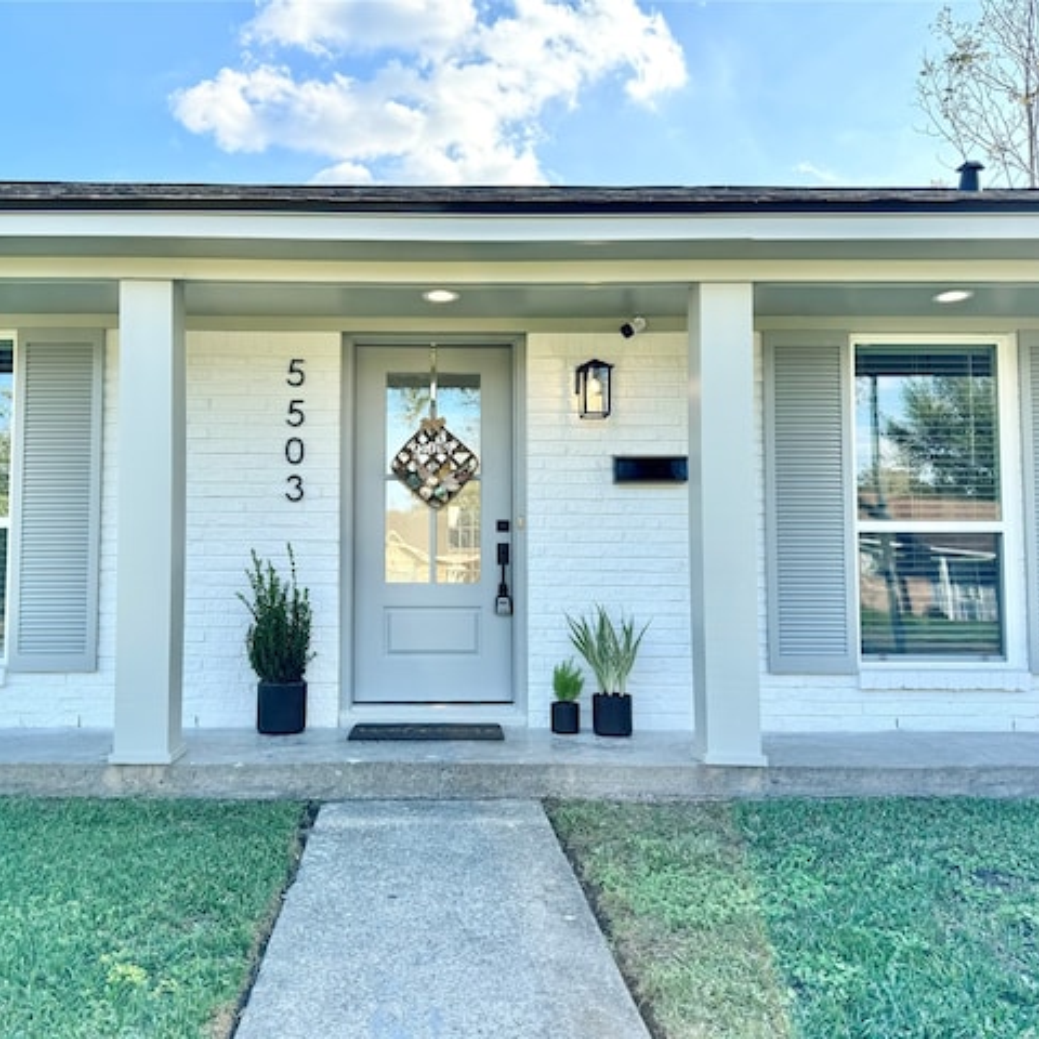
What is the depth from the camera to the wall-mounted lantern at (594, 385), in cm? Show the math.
Opposite edges: (594, 358), (592, 419)
Real span across the view: about 35.3 cm
Apparent span = sqrt((594 - 592)^2 + (419 - 358)^2) = 61 px
Focal length: about 780 px
Distance from the camera = focal length * real span / apparent span = 780 * 35.3 / 61 = 451.4 cm
